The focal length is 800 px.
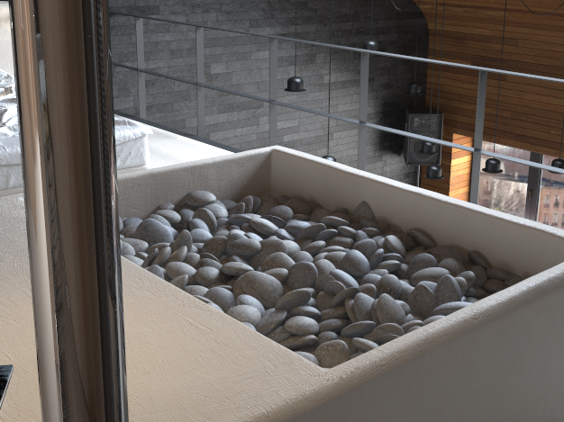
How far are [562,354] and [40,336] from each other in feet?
8.26

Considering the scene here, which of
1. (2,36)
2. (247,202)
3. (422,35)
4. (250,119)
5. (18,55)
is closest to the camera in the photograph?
(18,55)

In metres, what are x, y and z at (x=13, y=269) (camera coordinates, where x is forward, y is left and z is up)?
(2.47, 0.79, -0.17)

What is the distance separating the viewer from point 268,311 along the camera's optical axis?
263cm

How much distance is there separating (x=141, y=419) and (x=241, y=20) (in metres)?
7.07

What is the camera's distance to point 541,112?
30.4 ft

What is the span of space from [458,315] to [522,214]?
861 centimetres

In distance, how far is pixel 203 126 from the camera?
263 inches

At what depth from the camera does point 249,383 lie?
72.4 inches

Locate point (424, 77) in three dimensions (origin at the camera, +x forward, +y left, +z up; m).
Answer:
(10.49, -1.90, 1.78)

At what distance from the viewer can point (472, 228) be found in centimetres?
304

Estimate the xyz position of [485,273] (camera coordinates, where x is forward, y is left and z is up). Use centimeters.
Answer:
(292, -75, -23)

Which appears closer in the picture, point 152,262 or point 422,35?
point 152,262

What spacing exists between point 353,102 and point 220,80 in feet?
6.68

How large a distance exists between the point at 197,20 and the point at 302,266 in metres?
5.67

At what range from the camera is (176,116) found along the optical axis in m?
8.13

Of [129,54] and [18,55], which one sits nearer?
[18,55]

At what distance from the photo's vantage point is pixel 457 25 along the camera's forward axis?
988 centimetres

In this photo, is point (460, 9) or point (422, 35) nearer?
point (460, 9)

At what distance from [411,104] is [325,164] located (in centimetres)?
707

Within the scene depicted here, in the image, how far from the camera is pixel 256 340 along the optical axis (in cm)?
204

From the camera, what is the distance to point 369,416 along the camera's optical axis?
1925 mm

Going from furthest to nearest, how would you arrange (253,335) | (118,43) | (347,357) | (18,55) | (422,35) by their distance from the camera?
(422,35) > (118,43) > (347,357) > (253,335) > (18,55)
